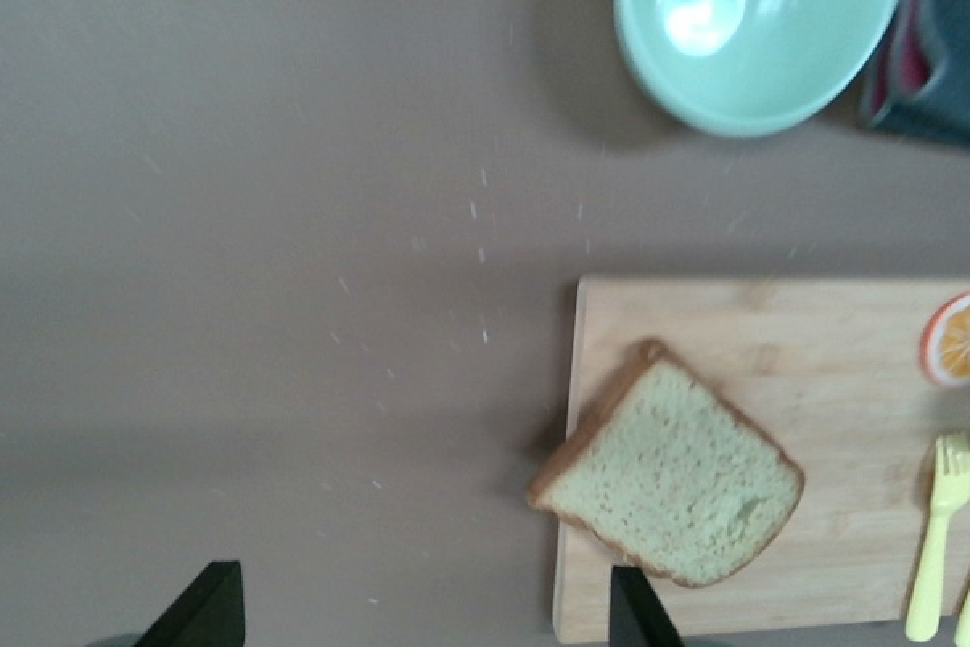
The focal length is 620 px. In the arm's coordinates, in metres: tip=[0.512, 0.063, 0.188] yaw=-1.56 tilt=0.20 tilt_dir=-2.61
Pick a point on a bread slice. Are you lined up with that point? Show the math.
Bread slice: pixel (668, 472)
Spot straight below the gripper: (416, 363)
Error right in the picture ≈ 0.138 m
Error up in the picture ≈ -0.061 m
Picture right, in the arm's axes = (cos(yaw), sin(yaw)) = (cos(-1.56), sin(-1.56)) = (0.011, -1.000)
Picture up, in the arm's axes = (-sin(yaw), cos(yaw)) = (1.000, 0.011)
Move = error right × picture right + error up × picture up = 0.138 × (0.011, -1.000) + (-0.061) × (1.000, 0.011) = (-0.059, -0.139) m
New position = tip + move = (0.512, 0.063) + (-0.059, -0.139) = (0.453, -0.076) m
Length of the move = √((-0.059)² + (-0.139)²) = 0.151 m
Lined up (within 0.02 m)? 0.151 ≥ 0.02, so no
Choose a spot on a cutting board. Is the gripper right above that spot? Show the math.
Cutting board: pixel (814, 354)
Spot straight below the gripper: (416, 363)
Error right in the picture ≈ 0.228 m
Error up in the picture ≈ 0.000 m
Picture right, in the arm's axes = (cos(yaw), sin(yaw)) = (cos(-1.56), sin(-1.56)) = (0.011, -1.000)
Picture up, in the arm's axes = (-sin(yaw), cos(yaw)) = (1.000, 0.011)
Move = error right × picture right + error up × picture up = 0.228 × (0.011, -1.000) + 0.000 × (1.000, 0.011) = (0.003, -0.228) m
New position = tip + move = (0.512, 0.063) + (0.003, -0.228) = (0.515, -0.165) m
Length of the move = √(0.003² + (-0.228)²) = 0.228 m
Lined up (within 0.02 m)? 0.228 ≥ 0.02, so no
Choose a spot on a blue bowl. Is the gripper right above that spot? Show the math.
Blue bowl: pixel (743, 49)
Spot straight below the gripper: (416, 363)
Error right in the picture ≈ 0.163 m
Error up in the picture ≈ 0.157 m
Picture right, in the arm's axes = (cos(yaw), sin(yaw)) = (cos(-1.56), sin(-1.56)) = (0.011, -1.000)
Picture up, in the arm's axes = (-sin(yaw), cos(yaw)) = (1.000, 0.011)
Move = error right × picture right + error up × picture up = 0.163 × (0.011, -1.000) + 0.157 × (1.000, 0.011) = (0.159, -0.161) m
New position = tip + move = (0.512, 0.063) + (0.159, -0.161) = (0.671, -0.098) m
Length of the move = √(0.159² + (-0.161)²) = 0.226 m
Lined up (within 0.02 m)? 0.226 ≥ 0.02, so no
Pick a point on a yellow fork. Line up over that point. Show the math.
Yellow fork: pixel (954, 470)
Spot straight below the gripper: (416, 363)
Error right in the picture ≈ 0.329 m
Error up in the picture ≈ -0.079 m
Picture right, in the arm's axes = (cos(yaw), sin(yaw)) = (cos(-1.56), sin(-1.56)) = (0.011, -1.000)
Picture up, in the arm's axes = (-sin(yaw), cos(yaw)) = (1.000, 0.011)
Move = error right × picture right + error up × picture up = 0.329 × (0.011, -1.000) + (-0.079) × (1.000, 0.011) = (-0.075, -0.330) m
New position = tip + move = (0.512, 0.063) + (-0.075, -0.330) = (0.437, -0.267) m
Length of the move = √((-0.075)² + (-0.330)²) = 0.338 m
Lined up to begin with (within 0.02 m)? 0.338 ≥ 0.02, so no
